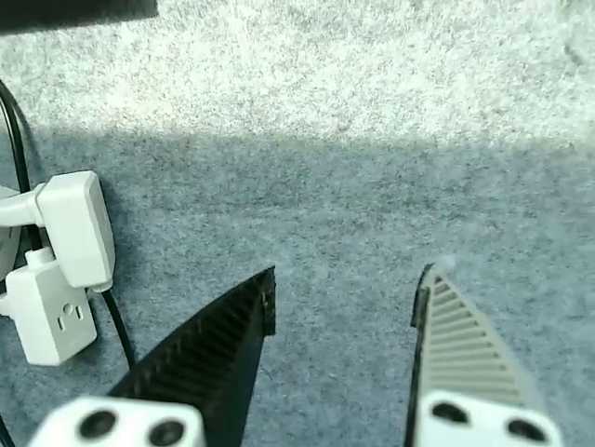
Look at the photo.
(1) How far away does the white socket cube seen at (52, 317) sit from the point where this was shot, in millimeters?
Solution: approx. 197 millimeters
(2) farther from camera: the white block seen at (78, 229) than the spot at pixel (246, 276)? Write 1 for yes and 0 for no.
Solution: 0
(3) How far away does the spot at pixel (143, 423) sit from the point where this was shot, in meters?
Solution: approx. 0.072 meters
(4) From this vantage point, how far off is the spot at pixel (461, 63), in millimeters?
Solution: approx. 177 millimeters
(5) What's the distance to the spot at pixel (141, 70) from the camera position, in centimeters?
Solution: approx. 18.8 centimeters
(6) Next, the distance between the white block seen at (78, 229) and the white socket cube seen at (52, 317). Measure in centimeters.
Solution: approx. 5.0 centimeters
